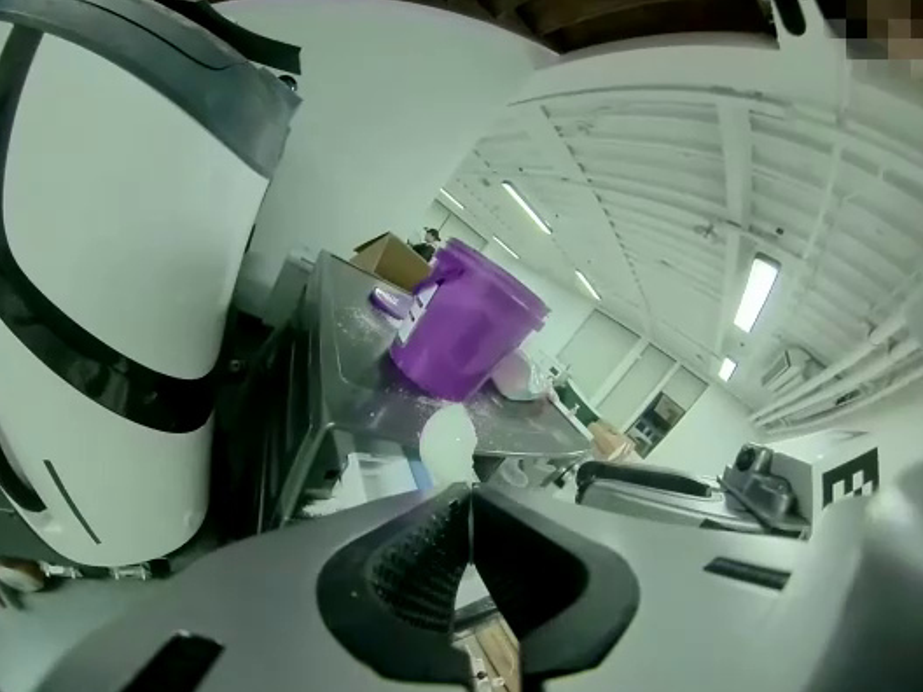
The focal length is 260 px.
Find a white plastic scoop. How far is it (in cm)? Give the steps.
Position in the image: (448, 441)
Edges: (418, 445), (476, 445)
Apparent size = 476 − 418 = 58 px
Physical size ≈ 3.0 cm
Depth = focal length × physical size ÷ apparent size = 260 × 3.0 ÷ 58 = 13.4 cm
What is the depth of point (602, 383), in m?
5.12
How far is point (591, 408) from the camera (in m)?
5.04
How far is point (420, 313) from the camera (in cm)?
30.0
